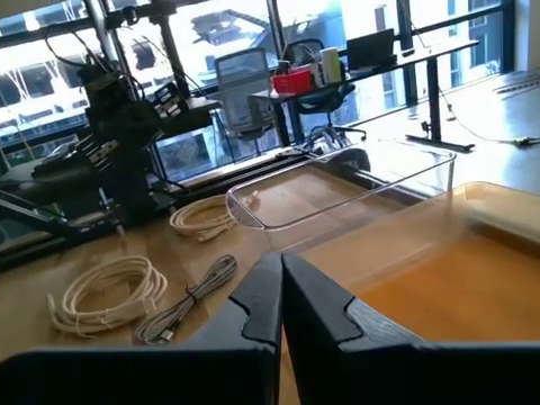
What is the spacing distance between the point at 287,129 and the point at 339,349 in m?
2.930

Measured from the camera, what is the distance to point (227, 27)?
11.372 feet

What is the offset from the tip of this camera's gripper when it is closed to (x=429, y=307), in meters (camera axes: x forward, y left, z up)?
(0.232, -0.141, -0.078)

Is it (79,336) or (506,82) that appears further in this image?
(506,82)

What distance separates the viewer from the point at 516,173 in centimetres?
246.8

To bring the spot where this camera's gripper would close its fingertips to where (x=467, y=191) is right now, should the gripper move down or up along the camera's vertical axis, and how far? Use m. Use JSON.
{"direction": "up", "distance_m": 0.030}

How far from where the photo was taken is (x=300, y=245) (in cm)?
35.8

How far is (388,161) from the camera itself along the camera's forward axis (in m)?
0.666

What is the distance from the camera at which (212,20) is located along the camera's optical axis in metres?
3.408

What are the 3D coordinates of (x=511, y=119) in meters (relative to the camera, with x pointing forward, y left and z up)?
(3.336, -2.140, 0.736)

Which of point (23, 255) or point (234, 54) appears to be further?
point (234, 54)

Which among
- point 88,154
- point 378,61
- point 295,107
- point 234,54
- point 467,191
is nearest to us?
point 467,191

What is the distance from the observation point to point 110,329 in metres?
0.421

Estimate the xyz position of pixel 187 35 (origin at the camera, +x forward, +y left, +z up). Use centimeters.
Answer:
(337.8, 78.2, 157.3)

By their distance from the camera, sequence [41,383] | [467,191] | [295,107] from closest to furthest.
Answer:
[41,383] → [467,191] → [295,107]

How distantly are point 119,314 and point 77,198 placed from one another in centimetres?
76.6

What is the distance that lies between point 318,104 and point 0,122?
2.759 meters

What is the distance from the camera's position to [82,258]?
2.072ft

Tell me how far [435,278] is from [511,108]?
4021mm

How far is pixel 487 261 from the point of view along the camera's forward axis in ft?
1.252

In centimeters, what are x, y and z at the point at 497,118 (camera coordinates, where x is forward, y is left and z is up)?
(345.6, -209.5, 77.4)

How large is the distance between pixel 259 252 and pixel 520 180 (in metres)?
2.459

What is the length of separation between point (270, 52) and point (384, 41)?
124.2 centimetres

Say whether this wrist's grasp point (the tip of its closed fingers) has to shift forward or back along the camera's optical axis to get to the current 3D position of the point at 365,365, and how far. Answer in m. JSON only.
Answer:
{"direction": "back", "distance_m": 0.060}

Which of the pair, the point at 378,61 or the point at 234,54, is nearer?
the point at 378,61

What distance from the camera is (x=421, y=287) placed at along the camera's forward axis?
0.371 m

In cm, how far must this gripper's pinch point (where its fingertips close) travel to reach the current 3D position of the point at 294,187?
61.7
